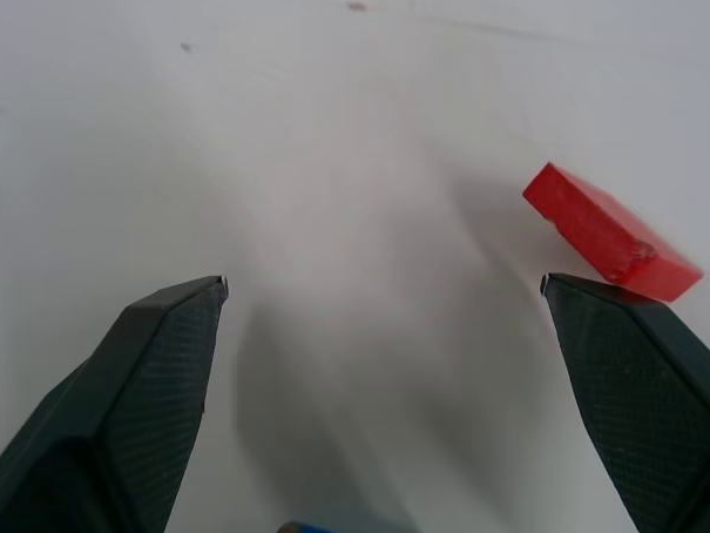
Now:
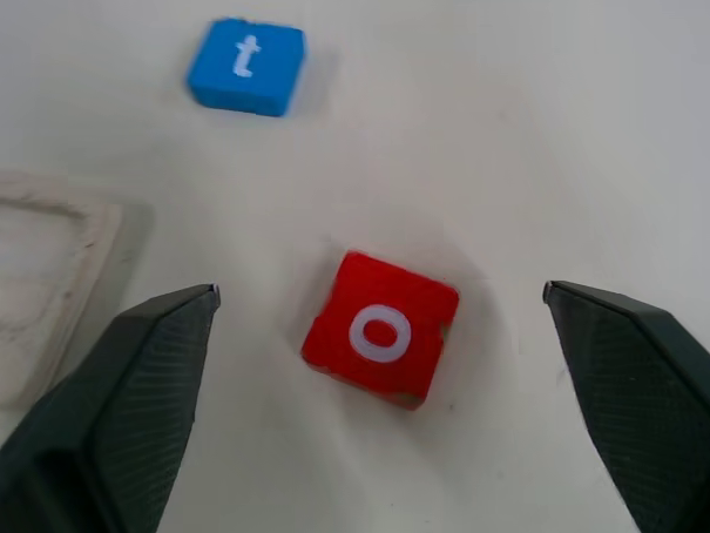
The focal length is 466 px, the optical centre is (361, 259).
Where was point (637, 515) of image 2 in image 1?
on the gripper
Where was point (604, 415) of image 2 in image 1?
on the gripper
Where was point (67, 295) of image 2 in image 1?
out of view
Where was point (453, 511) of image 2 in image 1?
out of view
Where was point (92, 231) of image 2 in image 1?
out of view
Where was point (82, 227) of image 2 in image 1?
out of view
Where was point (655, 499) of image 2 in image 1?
on the gripper
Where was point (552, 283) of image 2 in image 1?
on the gripper
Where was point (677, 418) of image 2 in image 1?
on the gripper
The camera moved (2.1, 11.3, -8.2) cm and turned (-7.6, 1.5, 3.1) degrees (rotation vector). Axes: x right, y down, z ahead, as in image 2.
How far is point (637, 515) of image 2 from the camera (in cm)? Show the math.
Match in image 1: it moves with the camera, so can't triangulate
Depth by eye ≈ 7.1 cm
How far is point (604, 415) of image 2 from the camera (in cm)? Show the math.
Match in image 1: it moves with the camera, so can't triangulate
Depth by eye ≈ 7.9 cm
